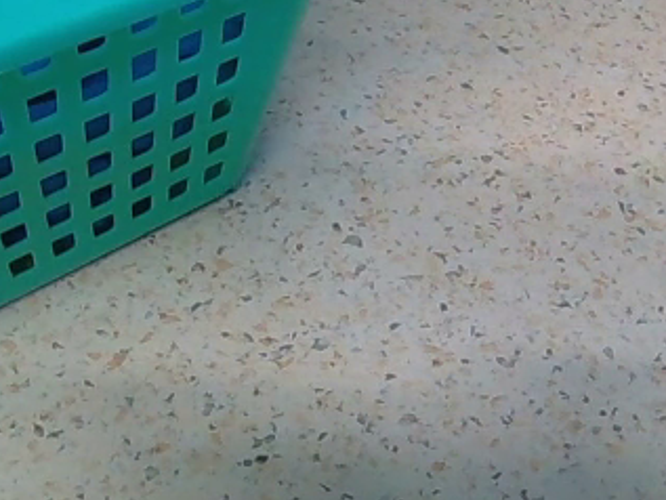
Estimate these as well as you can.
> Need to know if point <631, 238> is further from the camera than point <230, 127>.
Yes.
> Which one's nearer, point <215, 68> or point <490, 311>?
Point <215, 68>.
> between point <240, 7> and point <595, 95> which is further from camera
Point <595, 95>.
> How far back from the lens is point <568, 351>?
211 millimeters.
